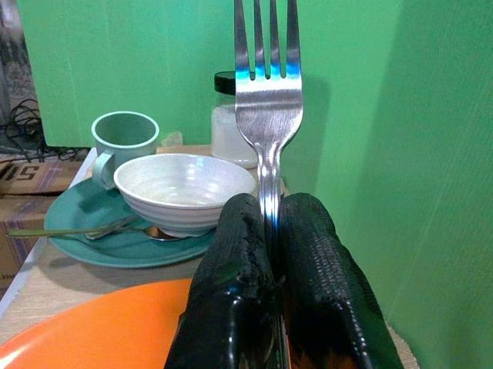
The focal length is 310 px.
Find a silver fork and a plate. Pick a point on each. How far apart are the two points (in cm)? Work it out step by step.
Silver fork: pixel (269, 103), depth: about 11.4 cm
Plate: pixel (86, 205), depth: about 35.4 cm
Gap across the image: about 19.9 cm
Depth gap = 35.4 - 11.4 = 24.0 cm
Distance = sqrt(gap across the image^2 + depth gap^2) = sqrt(19.9^2 + 24.0^2) = 31.2 cm
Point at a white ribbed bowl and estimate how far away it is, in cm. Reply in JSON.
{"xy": [179, 191], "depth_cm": 35.1}
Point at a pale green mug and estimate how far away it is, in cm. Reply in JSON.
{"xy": [125, 134], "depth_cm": 40.1}
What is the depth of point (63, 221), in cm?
32.7
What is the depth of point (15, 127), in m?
0.954
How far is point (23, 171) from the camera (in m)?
0.749
